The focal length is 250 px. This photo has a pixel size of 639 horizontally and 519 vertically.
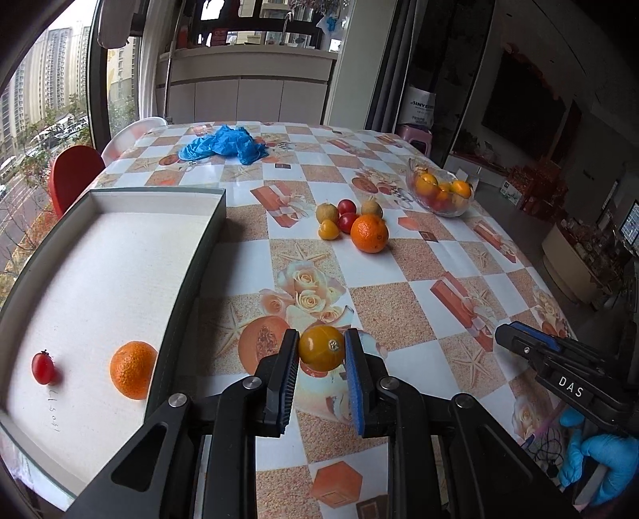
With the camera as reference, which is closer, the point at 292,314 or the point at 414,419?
the point at 414,419

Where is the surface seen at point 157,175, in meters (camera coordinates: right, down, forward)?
(-0.261, -0.155, 0.304)

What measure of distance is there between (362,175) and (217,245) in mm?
281

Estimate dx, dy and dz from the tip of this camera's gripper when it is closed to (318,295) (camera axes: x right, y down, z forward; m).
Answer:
(-0.003, -0.016, 0.074)

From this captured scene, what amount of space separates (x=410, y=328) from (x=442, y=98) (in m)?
2.379

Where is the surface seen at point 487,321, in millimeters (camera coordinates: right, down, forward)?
(176, 52, 217)

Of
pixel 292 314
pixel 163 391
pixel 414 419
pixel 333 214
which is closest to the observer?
pixel 414 419

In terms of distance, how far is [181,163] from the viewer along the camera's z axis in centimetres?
33.8

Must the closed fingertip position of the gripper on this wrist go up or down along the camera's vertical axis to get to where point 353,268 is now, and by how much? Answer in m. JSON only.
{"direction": "up", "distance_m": 0.039}

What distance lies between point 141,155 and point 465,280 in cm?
58.1

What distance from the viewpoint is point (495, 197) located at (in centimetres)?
230.1

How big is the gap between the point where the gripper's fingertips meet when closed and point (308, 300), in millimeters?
71

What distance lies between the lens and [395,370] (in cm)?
16.8

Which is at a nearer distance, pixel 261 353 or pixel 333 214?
pixel 261 353

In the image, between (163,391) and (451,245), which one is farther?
(451,245)

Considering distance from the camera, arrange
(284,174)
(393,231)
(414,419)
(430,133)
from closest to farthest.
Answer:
(414,419) → (393,231) → (284,174) → (430,133)

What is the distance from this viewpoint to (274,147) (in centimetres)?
42.9

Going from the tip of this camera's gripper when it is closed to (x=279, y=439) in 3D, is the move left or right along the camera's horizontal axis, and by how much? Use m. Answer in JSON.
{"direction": "left", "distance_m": 0.025}

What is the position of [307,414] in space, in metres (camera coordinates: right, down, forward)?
(-0.009, 0.089, 0.137)

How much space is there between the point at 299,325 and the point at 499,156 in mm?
3386

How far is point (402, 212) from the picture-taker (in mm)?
332

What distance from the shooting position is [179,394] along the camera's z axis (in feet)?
0.219

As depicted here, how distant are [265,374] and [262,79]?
1681 millimetres

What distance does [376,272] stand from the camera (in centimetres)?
23.6

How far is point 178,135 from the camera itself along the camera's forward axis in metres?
0.438

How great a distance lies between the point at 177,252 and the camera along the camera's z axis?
20.3 cm

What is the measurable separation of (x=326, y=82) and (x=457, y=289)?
162.8 centimetres
